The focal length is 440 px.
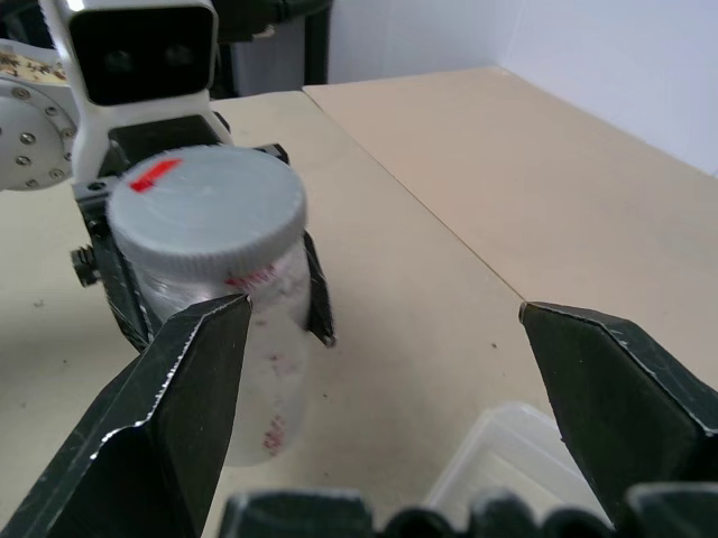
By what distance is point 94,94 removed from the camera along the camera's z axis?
14.4cm

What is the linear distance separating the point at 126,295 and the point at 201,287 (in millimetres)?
43

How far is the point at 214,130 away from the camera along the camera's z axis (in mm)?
173

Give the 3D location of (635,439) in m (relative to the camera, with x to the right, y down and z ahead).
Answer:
(0.043, 0.026, 0.067)

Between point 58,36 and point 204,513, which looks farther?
point 58,36

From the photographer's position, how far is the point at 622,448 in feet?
0.229

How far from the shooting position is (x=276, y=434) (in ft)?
0.523

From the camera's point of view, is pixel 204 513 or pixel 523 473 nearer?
pixel 204 513

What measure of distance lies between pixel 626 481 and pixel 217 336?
0.071m

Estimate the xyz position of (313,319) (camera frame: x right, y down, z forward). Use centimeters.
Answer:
(-1.3, 1.8, 15.8)

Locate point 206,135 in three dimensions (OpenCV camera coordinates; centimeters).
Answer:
(-5.4, -5.0, 16.8)

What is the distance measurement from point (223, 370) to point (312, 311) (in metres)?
0.070

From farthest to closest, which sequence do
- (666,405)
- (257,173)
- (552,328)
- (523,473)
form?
(523,473), (257,173), (552,328), (666,405)

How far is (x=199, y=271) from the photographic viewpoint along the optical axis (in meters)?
0.105

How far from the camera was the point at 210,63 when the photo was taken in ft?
0.513

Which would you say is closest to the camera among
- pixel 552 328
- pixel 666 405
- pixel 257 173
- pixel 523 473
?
pixel 666 405

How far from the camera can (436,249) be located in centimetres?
42.3

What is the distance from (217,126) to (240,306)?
106 mm

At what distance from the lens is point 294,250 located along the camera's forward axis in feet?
0.404

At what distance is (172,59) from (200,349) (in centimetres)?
11.7

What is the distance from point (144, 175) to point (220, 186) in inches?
0.88

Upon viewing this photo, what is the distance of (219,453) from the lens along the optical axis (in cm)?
8.1

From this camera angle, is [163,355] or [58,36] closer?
[163,355]
